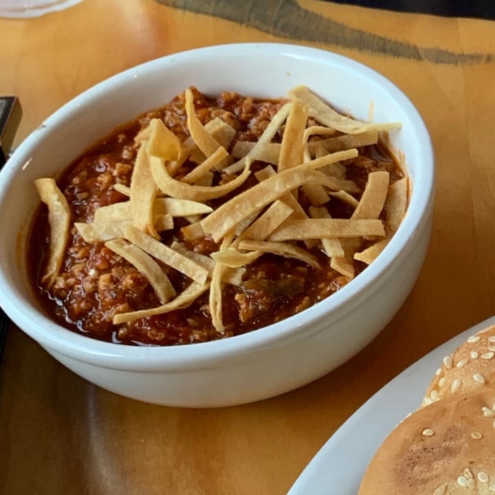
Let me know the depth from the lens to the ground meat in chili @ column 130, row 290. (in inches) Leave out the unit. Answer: 14
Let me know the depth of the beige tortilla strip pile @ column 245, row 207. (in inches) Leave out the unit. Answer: 14
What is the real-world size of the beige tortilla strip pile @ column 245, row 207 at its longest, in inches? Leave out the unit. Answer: 4
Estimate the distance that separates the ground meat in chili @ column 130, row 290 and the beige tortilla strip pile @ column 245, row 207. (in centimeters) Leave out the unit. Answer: 4
